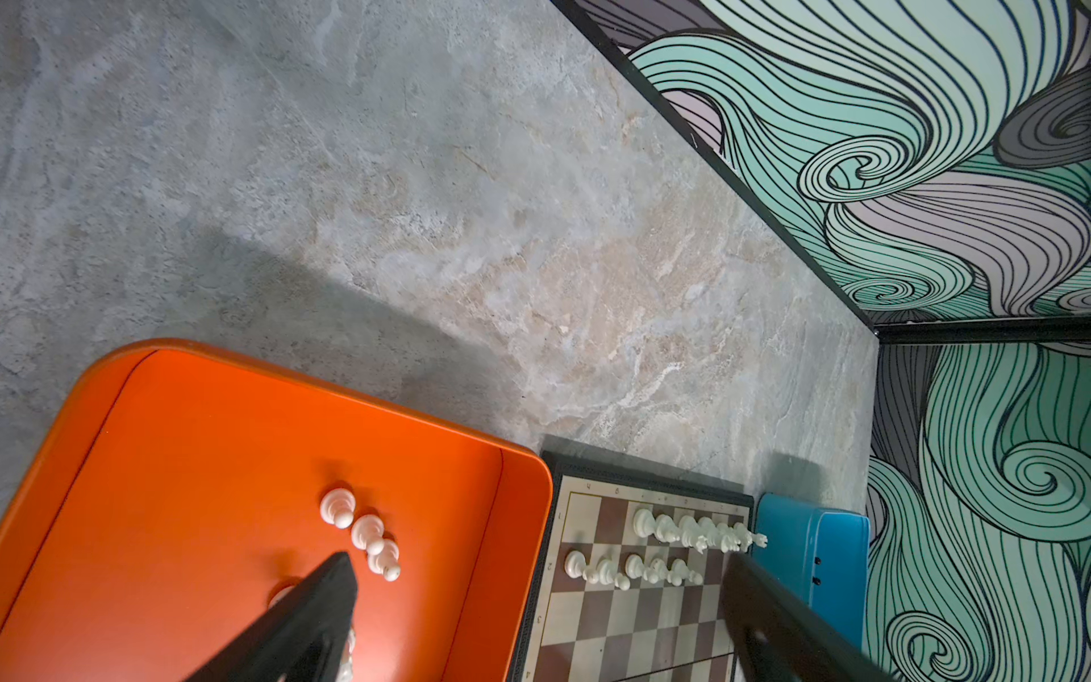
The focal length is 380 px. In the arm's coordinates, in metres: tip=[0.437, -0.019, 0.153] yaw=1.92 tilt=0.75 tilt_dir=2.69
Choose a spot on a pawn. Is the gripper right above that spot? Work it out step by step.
Pawn: at (384, 560)
Spot straight below the gripper: (390, 458)
Gap right in the image ≈ -0.006 m
Gap up in the image ≈ -0.045 m
Image right, in the arm's axes = (cos(yaw), sin(yaw)) = (cos(1.92), sin(1.92)) = (-0.342, 0.940)
Image up, in the arm's axes = (-sin(yaw), cos(yaw)) = (-0.940, -0.342)
Move = gap right × image right + gap up × image up = -0.006 × (-0.342, 0.940) + (-0.045) × (-0.940, -0.342) = (0.044, 0.010) m
Goal = tip + move = (0.437, -0.019) + (0.044, 0.010) = (0.481, -0.009) m
Distance to move = √(0.044² + 0.010²) = 0.045 m
Lined up (within 0.02 m)? 0.045 ≥ 0.02, so no
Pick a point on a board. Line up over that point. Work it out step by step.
Board: at (600, 633)
Spot straight below the gripper: (390, 458)
Gap right in the image ≈ 0.148 m
Gap up in the image ≈ -0.138 m
Image right, in the arm's axes = (cos(yaw), sin(yaw)) = (cos(1.92), sin(1.92)) = (-0.342, 0.940)
Image up, in the arm's axes = (-sin(yaw), cos(yaw)) = (-0.940, -0.342)
Move = gap right × image right + gap up × image up = 0.148 × (-0.342, 0.940) + (-0.138) × (-0.940, -0.342) = (0.079, 0.186) m
Goal = tip + move = (0.437, -0.019) + (0.079, 0.186) = (0.516, 0.167) m
Distance to move = √(0.079² + 0.186²) = 0.202 m
Lined up before moving (within 0.02 m)? 0.202 ≥ 0.02, so no
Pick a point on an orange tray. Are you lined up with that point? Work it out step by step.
Orange tray: at (161, 524)
Spot straight below the gripper: (390, 458)
Gap right in the image ≈ -0.092 m
Gap up in the image ≈ -0.013 m
Image right, in the arm's axes = (cos(yaw), sin(yaw)) = (cos(1.92), sin(1.92)) = (-0.342, 0.940)
Image up, in the arm's axes = (-sin(yaw), cos(yaw)) = (-0.940, -0.342)
Move = gap right × image right + gap up × image up = -0.092 × (-0.342, 0.940) + (-0.013) × (-0.940, -0.342) = (0.044, -0.082) m
Goal = tip + move = (0.437, -0.019) + (0.044, -0.082) = (0.481, -0.101) m
Distance to move = √(0.044² + (-0.082)²) = 0.093 m
Lined up (within 0.02 m)? 0.093 ≥ 0.02, so no
